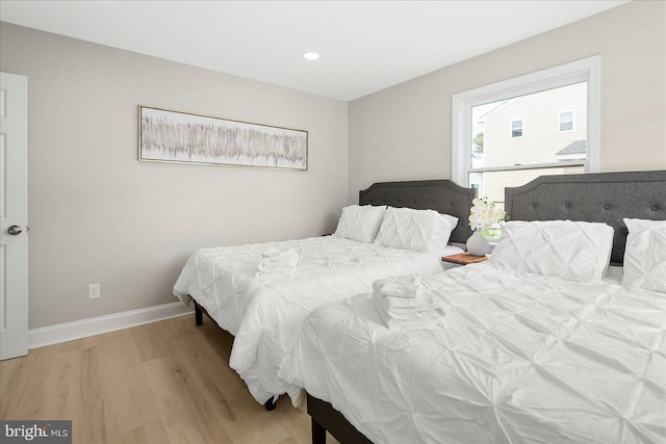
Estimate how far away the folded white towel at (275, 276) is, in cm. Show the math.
Endpoints: (254, 276), (295, 274)
Real size ~ 25.0 cm
Size in pixels = sqrt((295 - 254)**2 + (276 - 274)**2) = 41 px
Focal length ~ 340 px
Depth = focal length * real size / size in pixels = 340 * 25.0 / 41 = 207.3 cm
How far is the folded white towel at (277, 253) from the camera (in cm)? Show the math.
Endpoints: (261, 253), (297, 252)
Real size ~ 24.1 cm
Size in pixels = sqrt((297 - 261)**2 + (253 - 252)**2) = 36 px
Depth = focal length * real size / size in pixels = 340 * 24.1 / 36 = 227.6 cm
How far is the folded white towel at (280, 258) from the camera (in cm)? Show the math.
Endpoints: (262, 257), (298, 257)
Real size ~ 23.1 cm
Size in pixels = 298 - 262 = 36 px
Depth = focal length * real size / size in pixels = 340 * 23.1 / 36 = 218.2 cm
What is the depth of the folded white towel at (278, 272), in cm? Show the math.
Endpoints: (257, 271), (295, 271)
Real size ~ 24.2 cm
Size in pixels = 295 - 257 = 38 px
Depth = focal length * real size / size in pixels = 340 * 24.2 / 38 = 216.5 cm
